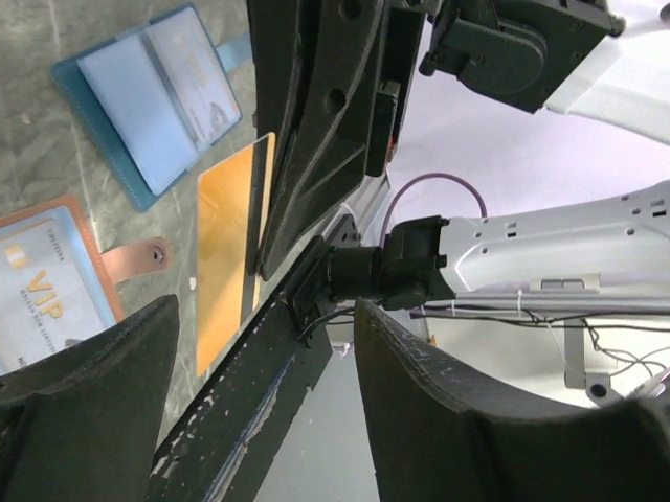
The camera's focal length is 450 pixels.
Input: From the wrist camera's view, if the gripper slides left, is it moving away from or toward the pale VIP credit card near <18, 276>?
Output: toward
Input: To slide the all-blue holder near <153, 135> to the nearest side edge of the photo, which way should it move, right or left?
Output: left
Input: If the left side of the image is trimmed away right up to the gripper, is the pale VIP credit card near <18, 276> removed?
Output: yes
